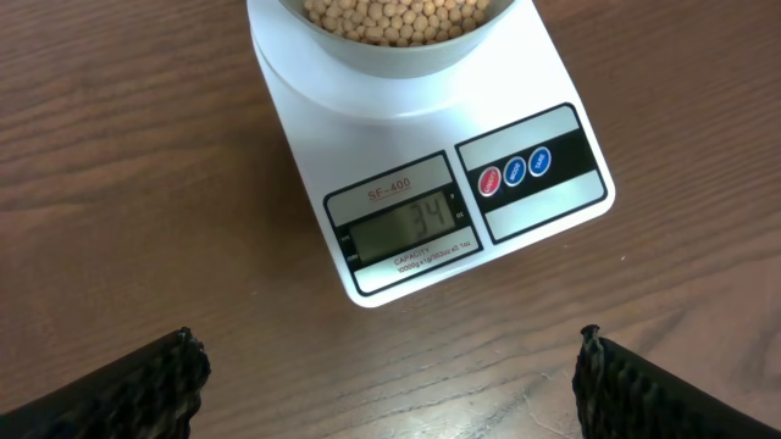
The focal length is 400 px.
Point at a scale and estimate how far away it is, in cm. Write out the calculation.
Location: (452, 164)
Endpoints: (296, 160), (557, 55)
Size in pixels = sqrt((557 - 296)**2 + (160 - 55)**2) = 281 px
Real size ~ 15.0 cm
Distance from the camera = focal length * real size / size in pixels = 400 * 15.0 / 281 = 21.4 cm
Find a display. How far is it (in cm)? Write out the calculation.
Location: (419, 220)
Endpoints: (355, 245), (448, 209)
Size in pixels = sqrt((448 - 355)**2 + (245 - 209)**2) = 100 px
Real size ~ 5.1 cm
Distance from the camera = focal length * real size / size in pixels = 400 * 5.1 / 100 = 20.4 cm
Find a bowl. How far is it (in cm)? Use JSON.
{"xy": [399, 62], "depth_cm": 17.1}
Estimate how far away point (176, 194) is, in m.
0.219
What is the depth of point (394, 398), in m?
0.208
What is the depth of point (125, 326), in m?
0.209
